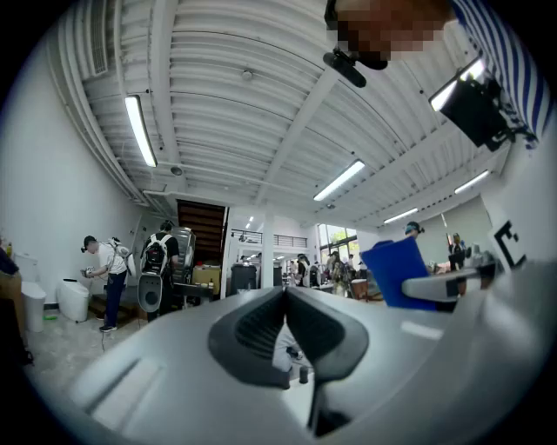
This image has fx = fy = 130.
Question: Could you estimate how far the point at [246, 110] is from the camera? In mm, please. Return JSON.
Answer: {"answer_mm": 1256}

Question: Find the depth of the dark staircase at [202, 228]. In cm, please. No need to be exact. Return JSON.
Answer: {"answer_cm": 290}

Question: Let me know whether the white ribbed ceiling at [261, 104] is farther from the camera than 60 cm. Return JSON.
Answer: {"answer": true}

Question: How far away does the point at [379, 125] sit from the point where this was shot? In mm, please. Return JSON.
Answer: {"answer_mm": 1306}

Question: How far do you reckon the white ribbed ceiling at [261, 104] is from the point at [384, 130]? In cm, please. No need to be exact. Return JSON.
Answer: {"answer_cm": 171}

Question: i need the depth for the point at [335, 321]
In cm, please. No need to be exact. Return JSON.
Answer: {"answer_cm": 6}

